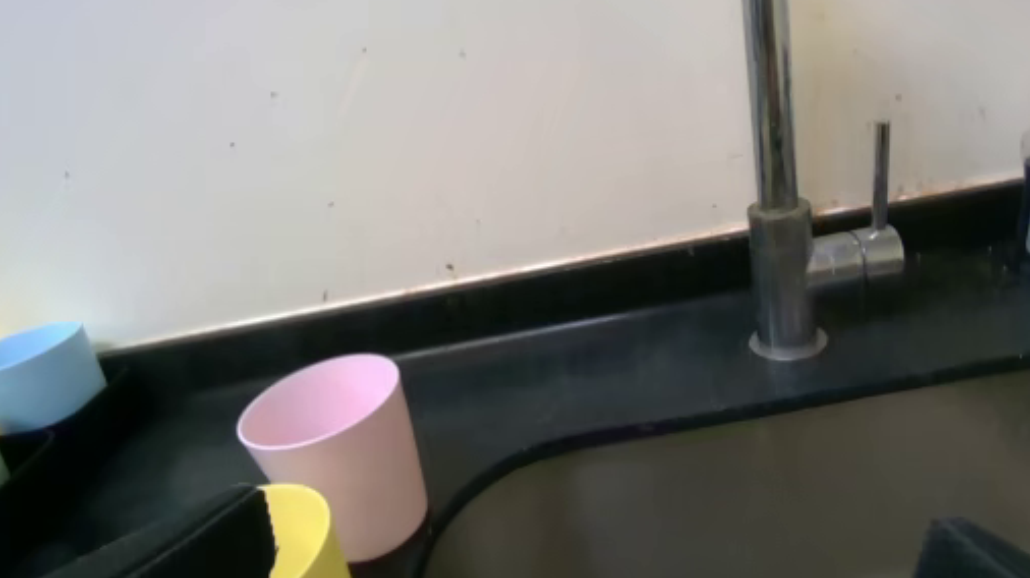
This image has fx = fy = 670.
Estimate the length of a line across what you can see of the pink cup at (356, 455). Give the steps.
Actual size ≈ 10.2 cm
Edge pixels: (296, 372), (412, 532)
Size in pixels = √((412 - 296)² + (532 - 372)²) = 198 px
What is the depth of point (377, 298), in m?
0.509
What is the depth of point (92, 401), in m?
0.471
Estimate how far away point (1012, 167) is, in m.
0.512
